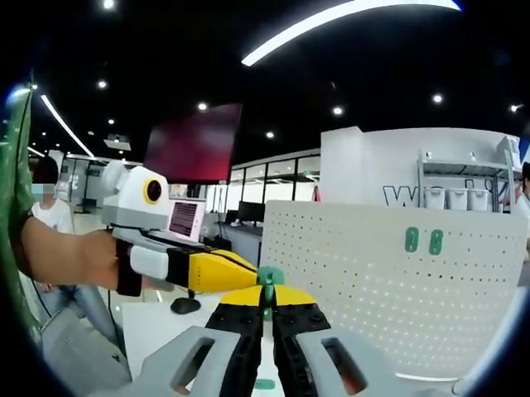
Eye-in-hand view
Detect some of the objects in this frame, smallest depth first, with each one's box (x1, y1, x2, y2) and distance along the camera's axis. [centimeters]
black computer mouse: [171, 298, 200, 314], 41.8 cm
large red screen: [144, 104, 242, 184], 67.1 cm
black monitor: [238, 201, 265, 222], 297.8 cm
black monitor: [224, 210, 238, 224], 301.6 cm

